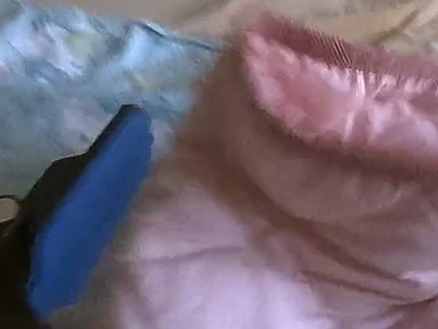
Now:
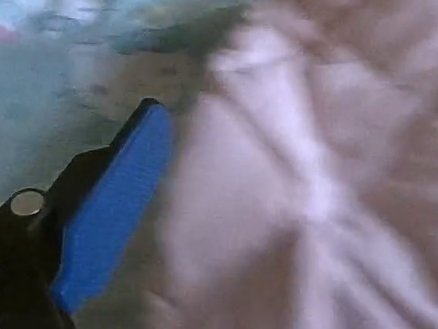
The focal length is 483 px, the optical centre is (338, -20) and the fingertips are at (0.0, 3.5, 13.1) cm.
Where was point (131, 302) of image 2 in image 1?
[98, 320]
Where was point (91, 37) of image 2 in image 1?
[80, 92]
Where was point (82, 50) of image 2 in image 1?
[70, 102]
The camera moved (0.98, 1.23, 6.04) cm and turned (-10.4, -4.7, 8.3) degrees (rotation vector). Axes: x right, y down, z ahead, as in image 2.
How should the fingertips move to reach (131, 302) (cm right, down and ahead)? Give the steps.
In image 1: (98, 320)
Lens distortion: too large to triangulate
Depth ≈ 18.1 cm
Right of the camera ≈ -10.1 cm
Down from the camera ≈ 15.8 cm
Offset = (right, down, depth) - fingertips = (-10.1, 15.8, 18.1) - (0.0, 3.5, 13.1) = (-10.1, 12.3, 5.0) cm
Would the fingertips close on that exact spot? no
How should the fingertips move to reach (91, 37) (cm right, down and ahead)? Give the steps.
In image 1: (80, 92)
Lens distortion: too large to triangulate
Depth ≈ 32.7 cm
Right of the camera ≈ -18.5 cm
Down from the camera ≈ 4.3 cm
Offset = (right, down, depth) - fingertips = (-18.5, 4.3, 32.7) - (0.0, 3.5, 13.1) = (-18.5, 0.8, 19.6) cm
Would the fingertips close on that exact spot? no
